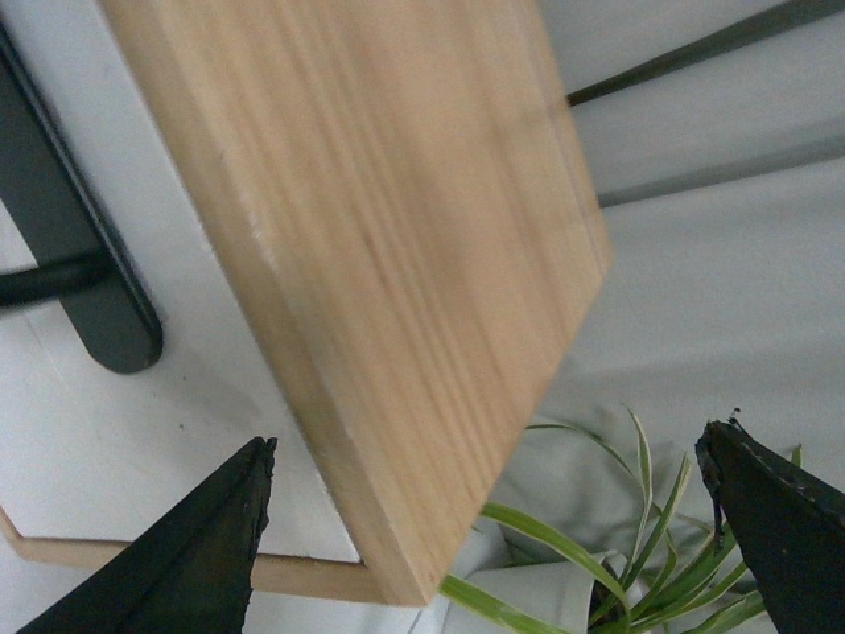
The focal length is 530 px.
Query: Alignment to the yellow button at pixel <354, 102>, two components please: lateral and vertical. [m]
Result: not visible
